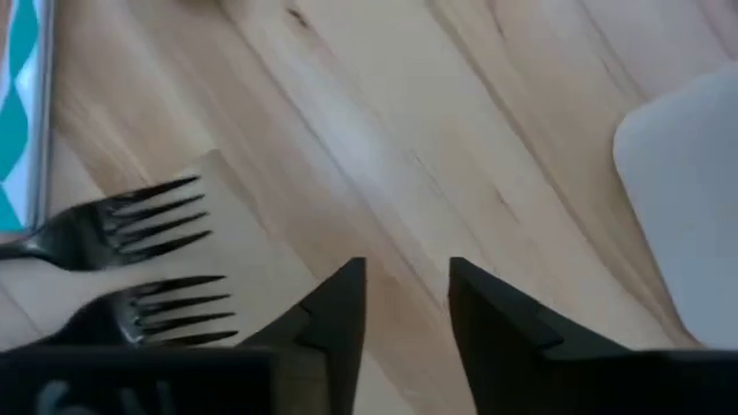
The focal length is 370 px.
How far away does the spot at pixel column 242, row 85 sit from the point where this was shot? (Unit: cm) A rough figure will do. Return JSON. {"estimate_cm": 15}
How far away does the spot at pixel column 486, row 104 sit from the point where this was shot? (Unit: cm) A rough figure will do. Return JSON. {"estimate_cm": 17}
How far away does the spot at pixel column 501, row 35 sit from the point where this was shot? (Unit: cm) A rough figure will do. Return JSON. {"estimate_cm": 17}
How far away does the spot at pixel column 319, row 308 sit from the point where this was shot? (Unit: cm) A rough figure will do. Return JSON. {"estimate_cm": 7}
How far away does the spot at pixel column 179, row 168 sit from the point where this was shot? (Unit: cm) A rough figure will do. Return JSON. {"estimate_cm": 14}
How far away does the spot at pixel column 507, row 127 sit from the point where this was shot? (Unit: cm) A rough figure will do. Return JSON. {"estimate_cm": 17}
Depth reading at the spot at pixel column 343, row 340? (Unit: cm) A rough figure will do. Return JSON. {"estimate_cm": 7}
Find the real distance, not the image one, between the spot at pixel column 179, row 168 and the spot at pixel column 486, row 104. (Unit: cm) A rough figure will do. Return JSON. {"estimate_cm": 13}
